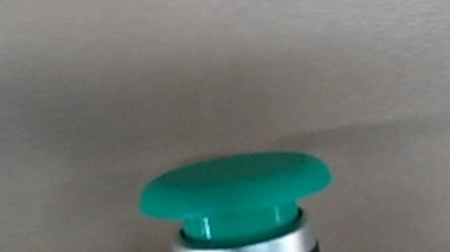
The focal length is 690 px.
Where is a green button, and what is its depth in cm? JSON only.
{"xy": [232, 203], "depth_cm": 13.0}
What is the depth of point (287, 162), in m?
0.14
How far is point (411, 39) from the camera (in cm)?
17.3
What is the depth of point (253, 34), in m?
0.17
